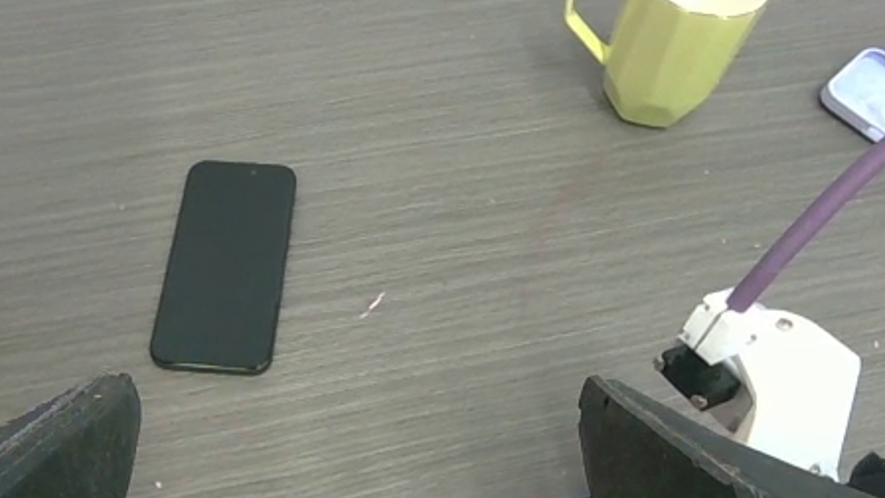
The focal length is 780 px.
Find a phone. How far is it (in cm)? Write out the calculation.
Pixel: (230, 242)
Edge pixels: (168, 258), (283, 276)
Size in the image = √((283 − 168)² + (276 − 258)²) = 116 px
True size ≈ 7.1 cm
Distance from the camera = focal length × true size ÷ size in the image = 780 × 7.1 ÷ 116 = 47.7 cm
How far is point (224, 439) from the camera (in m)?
0.42
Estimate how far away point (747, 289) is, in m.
0.28
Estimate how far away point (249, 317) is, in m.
0.45
